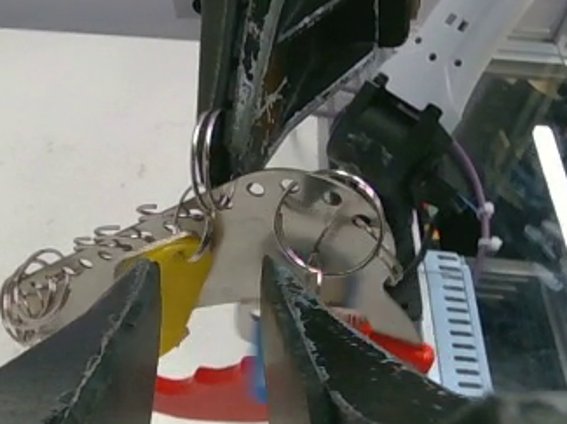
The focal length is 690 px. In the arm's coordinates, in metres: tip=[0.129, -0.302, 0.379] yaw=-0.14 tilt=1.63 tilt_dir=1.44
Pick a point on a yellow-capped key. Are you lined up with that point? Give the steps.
Yellow-capped key: at (184, 276)
Going straight down, the gripper lands at: (213, 297)
Offset right in the image ~ -0.007 m
Offset up in the image ~ 0.004 m
Image right, in the arm's axes = (cos(yaw), sin(yaw)) = (cos(-0.14), sin(-0.14)) = (0.990, -0.140)
Image up, in the arm's axes = (-sin(yaw), cos(yaw)) = (0.140, 0.990)
Move = offset right * image right + offset up * image up = -0.007 * (0.990, -0.140) + 0.004 * (0.140, 0.990) = (-0.006, 0.005) m
New position = tip + move = (0.129, -0.302) + (-0.006, 0.005) = (0.123, -0.297) m
Length of the move = sqrt((-0.006)**2 + 0.005**2) = 0.008 m
Lined up (within 0.02 m)? 0.008 < 0.02, so yes
